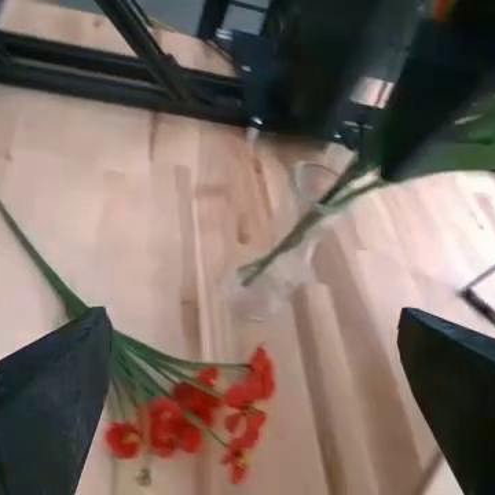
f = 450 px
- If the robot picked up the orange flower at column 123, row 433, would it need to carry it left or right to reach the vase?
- right
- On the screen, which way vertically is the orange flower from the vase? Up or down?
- down
